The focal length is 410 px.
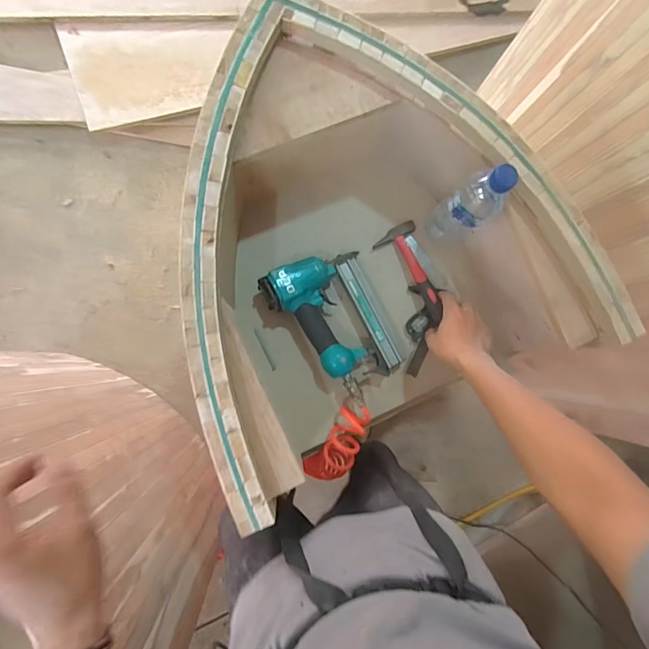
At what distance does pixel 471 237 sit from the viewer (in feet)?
2.340

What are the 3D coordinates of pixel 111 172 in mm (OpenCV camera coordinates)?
(-693, -491, 1426)

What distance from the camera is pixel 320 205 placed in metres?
0.731

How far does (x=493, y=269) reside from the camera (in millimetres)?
703

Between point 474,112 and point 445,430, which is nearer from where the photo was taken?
point 474,112

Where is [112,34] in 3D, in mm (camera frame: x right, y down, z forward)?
(-675, -925, 1429)

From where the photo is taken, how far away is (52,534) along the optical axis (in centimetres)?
32.0

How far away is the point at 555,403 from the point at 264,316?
801 mm

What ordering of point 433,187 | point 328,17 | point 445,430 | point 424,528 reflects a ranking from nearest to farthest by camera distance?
point 424,528
point 328,17
point 433,187
point 445,430

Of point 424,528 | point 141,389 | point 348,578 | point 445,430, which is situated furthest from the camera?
point 445,430

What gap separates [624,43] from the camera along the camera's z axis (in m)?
0.645

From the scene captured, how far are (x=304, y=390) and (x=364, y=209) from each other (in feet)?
1.096

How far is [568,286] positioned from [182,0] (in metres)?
1.560

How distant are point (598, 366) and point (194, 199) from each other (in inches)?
33.76

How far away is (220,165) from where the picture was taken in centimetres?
52.1

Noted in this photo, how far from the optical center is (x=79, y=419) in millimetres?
829

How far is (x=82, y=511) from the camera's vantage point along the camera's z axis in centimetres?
34.3

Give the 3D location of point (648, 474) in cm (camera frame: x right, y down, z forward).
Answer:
(136.2, 63.2, 161.2)

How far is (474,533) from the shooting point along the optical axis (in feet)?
4.532

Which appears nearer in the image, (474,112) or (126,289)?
(474,112)

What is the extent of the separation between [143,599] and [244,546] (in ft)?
0.556

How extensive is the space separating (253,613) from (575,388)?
867 mm

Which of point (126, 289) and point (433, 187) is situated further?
point (126, 289)
